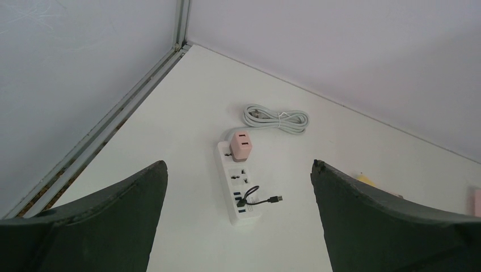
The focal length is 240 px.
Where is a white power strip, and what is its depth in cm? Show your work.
Location: (236, 181)
Endpoints: (228, 141), (247, 224)
Span in pixels = √((247 − 228)² + (224 − 141)²) = 85 px
Physical span ≈ 15.7 cm
Distance = focal length × physical span ÷ span in pixels = 240 × 15.7 ÷ 85 = 44.3 cm
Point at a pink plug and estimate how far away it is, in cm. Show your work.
Location: (241, 145)
Endpoints: (236, 132), (244, 160)
Span in pixels = √((244 − 236)² + (160 − 132)²) = 29 px
Physical span ≈ 5.6 cm
Distance = focal length × physical span ÷ span in pixels = 240 × 5.6 ÷ 29 = 46.3 cm
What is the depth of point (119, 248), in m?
0.091
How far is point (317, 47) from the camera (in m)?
0.669
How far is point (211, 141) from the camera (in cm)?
51.1
